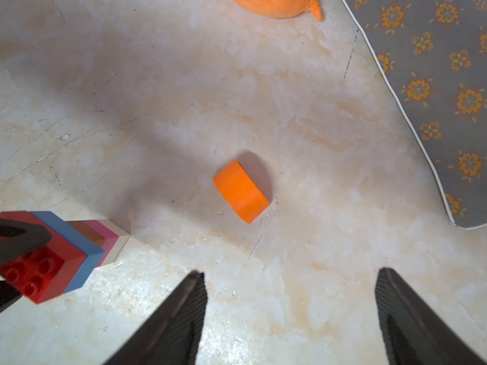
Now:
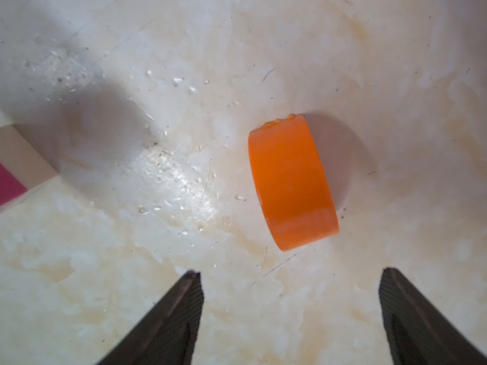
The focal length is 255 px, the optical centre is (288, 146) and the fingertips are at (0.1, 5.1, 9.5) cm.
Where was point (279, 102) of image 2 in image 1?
[224, 159]
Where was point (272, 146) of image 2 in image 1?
[227, 179]
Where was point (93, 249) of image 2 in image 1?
[149, 277]
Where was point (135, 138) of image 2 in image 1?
[163, 202]
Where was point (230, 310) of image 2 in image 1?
[236, 294]
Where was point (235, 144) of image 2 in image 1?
[210, 186]
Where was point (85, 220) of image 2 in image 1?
[144, 259]
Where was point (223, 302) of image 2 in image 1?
[230, 289]
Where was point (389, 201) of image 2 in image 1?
[297, 184]
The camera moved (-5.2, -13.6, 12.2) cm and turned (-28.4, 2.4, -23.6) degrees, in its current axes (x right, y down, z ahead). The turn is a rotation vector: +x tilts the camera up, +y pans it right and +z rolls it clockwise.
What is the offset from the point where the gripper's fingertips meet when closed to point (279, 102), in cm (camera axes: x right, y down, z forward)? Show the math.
Same point in image 1: (224, 159)
Lens distortion: small
With the camera's turn undone = (224, 159) rotated by (28.4, -2.4, 23.6) degrees = (232, -8)
Parallax in y = -8 - 102 = -110 px
Pixels from centre = -8 - 146 = -154 px
Depth = (focal length * move down - pixels from centre * move ahead) / parallax = (255 * (-13.6) - (-154) * 12.2) / (-110) = (-3468 - (-1878.8)) / (-110) = -1589.2 / (-110) = 14.4 cm
Right of the camera = (x - centre x) * depth / focal length = (279 - 288) * 14.4 / 255 = -0.5 cm
Down from the camera = (y - centre y) * depth / focal length = (102 - 146) * 14.4 / 255 = -2.5 cm
From the fingertips = (right, down, depth) - fingertips = (-0.5, -2.5, 14.4) - (0.1, 5.1, 9.5) = (-0.6, -7.6, 4.9) cm
Between the fingers? no
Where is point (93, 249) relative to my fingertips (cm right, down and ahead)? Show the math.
Same point in image 1: (149, 277)
Lens distortion: small
With the camera's turn undone = (149, 277) rotated by (28.4, -2.4, 23.6) degrees = (130, 81)
Parallax in y = 81 - 249 = -168 px
Pixels from centre = 81 - 146 = -65 px
Depth = (focal length * move down - pixels from centre * move ahead) / parallax = (255 * (-13.6) - (-65) * 12.2) / (-168) = (-3468 - (-793)) / (-168) = -2675 / (-168) = 15.9 cm
Right of the camera ~ -12.1 cm
Down from the camera ~ 6.0 cm
From the fingertips = (right, down, depth) - fingertips = (-12.1, 6.0, 15.9) - (0.1, 5.1, 9.5) = (-12.2, 0.9, 6.4) cm
Between the fingers? no
